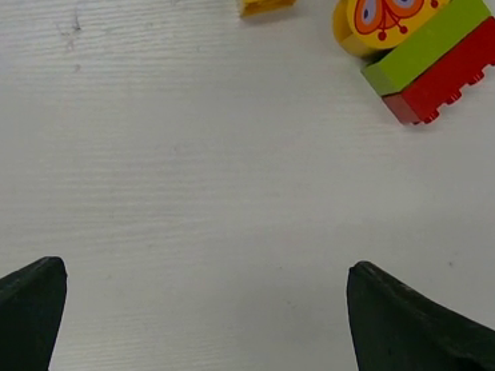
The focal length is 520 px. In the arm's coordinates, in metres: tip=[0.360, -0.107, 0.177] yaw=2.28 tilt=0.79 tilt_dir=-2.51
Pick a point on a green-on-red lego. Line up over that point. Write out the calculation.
Green-on-red lego: at (423, 48)
Where the gripper would land: (190, 214)
Gap right in the image ≈ 0.119 m
Gap up in the image ≈ 0.091 m
Image right, in the arm's axes = (cos(yaw), sin(yaw)) = (cos(2.28), sin(2.28)) = (-0.651, 0.759)
Image up, in the arm's axes = (-sin(yaw), cos(yaw)) = (-0.759, -0.651)
Move = gap right · image right + gap up · image up = 0.119 · (-0.651, 0.759) + 0.091 · (-0.759, -0.651) = (-0.147, 0.031) m
Goal = tip + move = (0.360, -0.107) + (-0.147, 0.031) = (0.213, -0.076) m
Distance to move = √((-0.147)² + 0.031²) = 0.150 m
Lined up already (within 0.02 m)? 0.150 ≥ 0.02, so no
